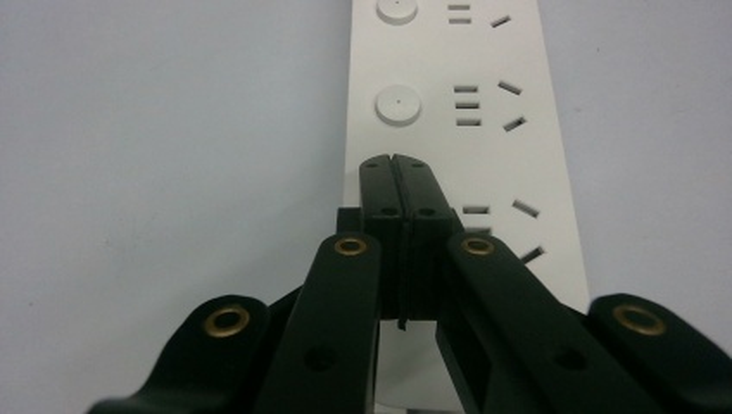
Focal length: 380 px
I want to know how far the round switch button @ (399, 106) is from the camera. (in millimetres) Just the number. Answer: 125
